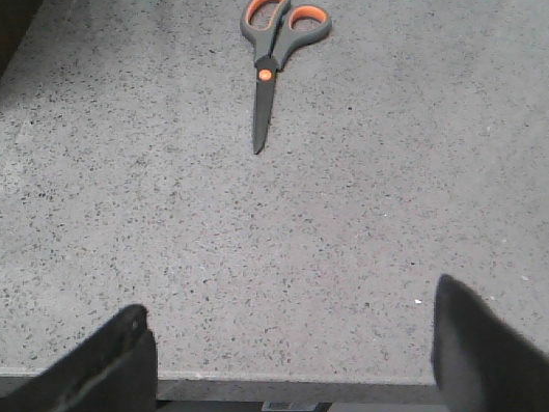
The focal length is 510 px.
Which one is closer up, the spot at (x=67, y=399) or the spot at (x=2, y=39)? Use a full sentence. Looking at the spot at (x=67, y=399) and the spot at (x=2, y=39), what sits nearer the lens is the spot at (x=67, y=399).
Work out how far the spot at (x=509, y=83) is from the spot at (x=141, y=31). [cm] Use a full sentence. The spot at (x=509, y=83) and the spot at (x=141, y=31) sit about 32.4 centimetres from each other.
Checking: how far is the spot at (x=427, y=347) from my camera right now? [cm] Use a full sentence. In camera coordinates, the spot at (x=427, y=347) has a depth of 29.4 centimetres.
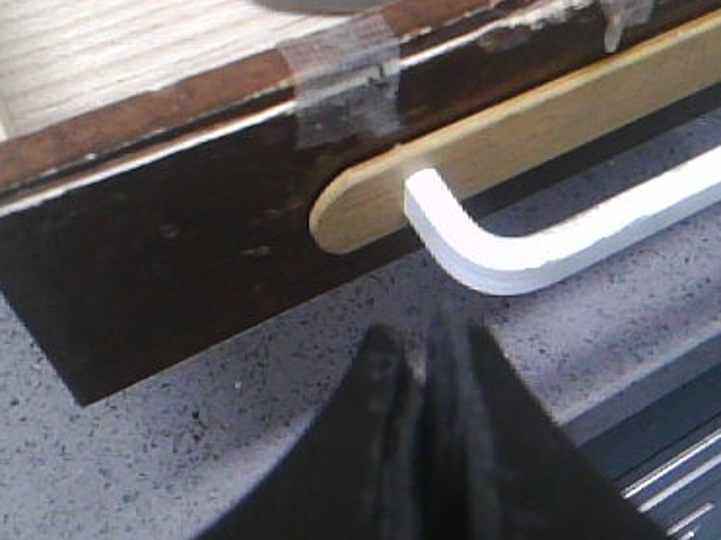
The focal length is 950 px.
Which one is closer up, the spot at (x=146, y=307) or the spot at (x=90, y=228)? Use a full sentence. Looking at the spot at (x=146, y=307) and the spot at (x=90, y=228), what sits nearer the lens is the spot at (x=90, y=228).
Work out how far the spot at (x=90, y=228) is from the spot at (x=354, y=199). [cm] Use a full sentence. The spot at (x=90, y=228) and the spot at (x=354, y=199) sit about 5.0 centimetres from each other.
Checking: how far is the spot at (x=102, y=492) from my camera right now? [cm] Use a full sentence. In camera coordinates, the spot at (x=102, y=492) has a depth of 31.3 centimetres.
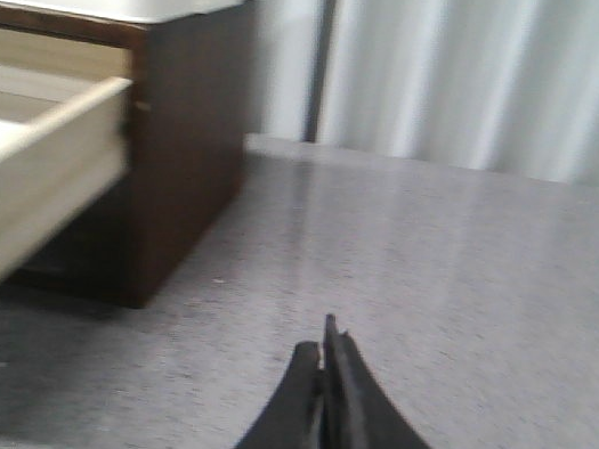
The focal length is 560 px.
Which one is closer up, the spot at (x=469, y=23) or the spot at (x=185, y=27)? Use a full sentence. Looking at the spot at (x=469, y=23) and the spot at (x=185, y=27), what sits nearer the lens is the spot at (x=185, y=27).
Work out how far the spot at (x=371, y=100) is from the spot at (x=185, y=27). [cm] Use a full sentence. The spot at (x=371, y=100) and the spot at (x=185, y=27) sit about 43.7 centimetres from each other.
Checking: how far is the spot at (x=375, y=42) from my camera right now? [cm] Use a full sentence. In camera coordinates, the spot at (x=375, y=42) has a depth of 75.7 centimetres.
